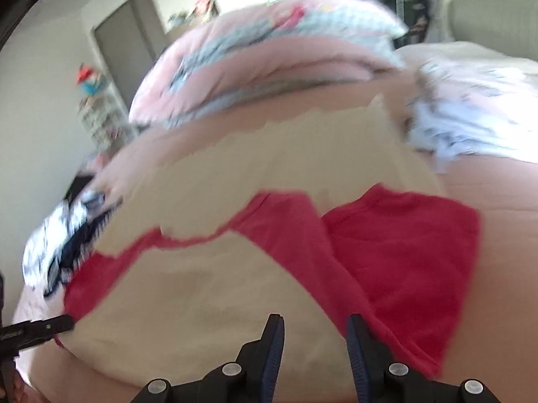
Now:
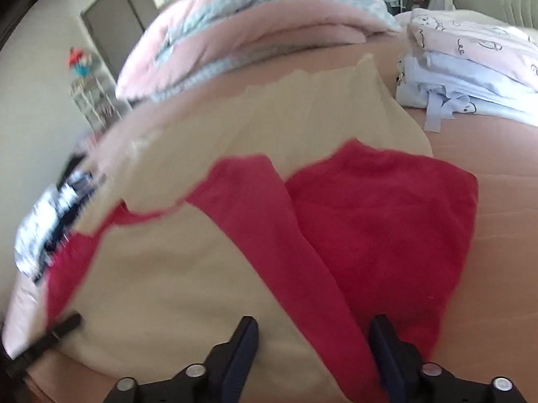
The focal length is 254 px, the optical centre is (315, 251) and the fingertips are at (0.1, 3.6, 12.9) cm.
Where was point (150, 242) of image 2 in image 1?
[189, 265]
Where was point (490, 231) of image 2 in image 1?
[491, 258]
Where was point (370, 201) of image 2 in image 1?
[394, 234]
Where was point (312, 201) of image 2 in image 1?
[345, 235]
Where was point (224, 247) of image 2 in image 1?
[271, 271]
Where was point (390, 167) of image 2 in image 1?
[411, 206]
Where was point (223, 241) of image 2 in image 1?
[270, 265]
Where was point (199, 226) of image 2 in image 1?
[244, 252]
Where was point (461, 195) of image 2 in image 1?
[468, 228]
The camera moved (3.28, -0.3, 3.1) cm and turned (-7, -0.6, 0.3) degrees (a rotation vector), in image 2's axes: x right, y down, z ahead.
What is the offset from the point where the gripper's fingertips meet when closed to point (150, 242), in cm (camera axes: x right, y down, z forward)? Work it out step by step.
Match in image 1: (189, 265)
Lens distortion: too large to triangulate
Estimated depth ≈ 19.5 cm
Right of the camera ≈ -15.0 cm
Down from the camera ≈ -0.8 cm
From the fingertips = (right, down, depth) - fingertips = (-15.0, -0.8, 19.5) - (0.1, 3.6, 12.9) = (-15.1, -4.4, 6.6) cm
If I closed now, would that point be between the fingertips? no
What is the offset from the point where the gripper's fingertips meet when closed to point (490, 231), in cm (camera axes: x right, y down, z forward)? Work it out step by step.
Match in image 1: (491, 258)
Lens distortion: too large to triangulate
Estimated depth ≈ 14.5 cm
Right of the camera ≈ 12.1 cm
Down from the camera ≈ -1.4 cm
From the fingertips = (right, down, depth) - fingertips = (12.1, -1.4, 14.5) - (0.1, 3.6, 12.9) = (12.0, -5.0, 1.6) cm
If I closed now, would that point be between the fingertips? no
